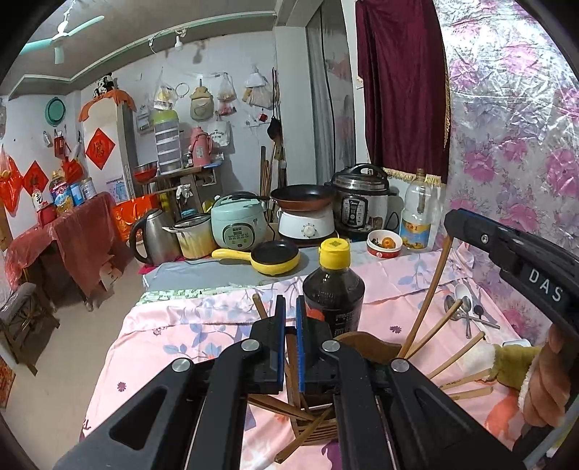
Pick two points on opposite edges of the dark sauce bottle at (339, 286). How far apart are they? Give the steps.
Real size ≈ 7.3 cm
Edge pixels: (303, 293), (363, 282)
Size in the image = √((363 − 303)² + (293 − 282)²) = 61 px
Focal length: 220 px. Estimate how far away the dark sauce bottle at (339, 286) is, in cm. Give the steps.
Depth = focal length × real size ÷ size in the image = 220 × 7.3 ÷ 61 = 26.3 cm
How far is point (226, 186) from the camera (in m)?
2.25
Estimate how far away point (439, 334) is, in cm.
38.0
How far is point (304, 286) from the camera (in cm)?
26.1
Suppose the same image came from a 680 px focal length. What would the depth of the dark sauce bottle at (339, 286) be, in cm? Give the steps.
Depth = focal length × real size ÷ size in the image = 680 × 7.3 ÷ 61 = 81.4 cm
